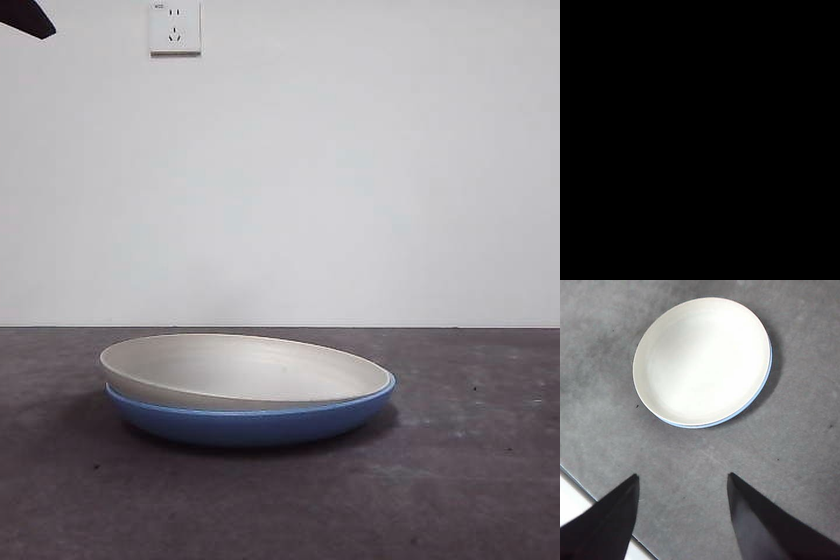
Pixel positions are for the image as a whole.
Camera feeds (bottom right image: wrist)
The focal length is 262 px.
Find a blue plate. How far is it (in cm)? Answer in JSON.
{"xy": [764, 379], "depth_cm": 34.2}
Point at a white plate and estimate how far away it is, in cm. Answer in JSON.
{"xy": [702, 358], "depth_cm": 40.9}
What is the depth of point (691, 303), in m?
0.419
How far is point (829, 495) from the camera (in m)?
0.293
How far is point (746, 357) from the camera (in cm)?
37.6
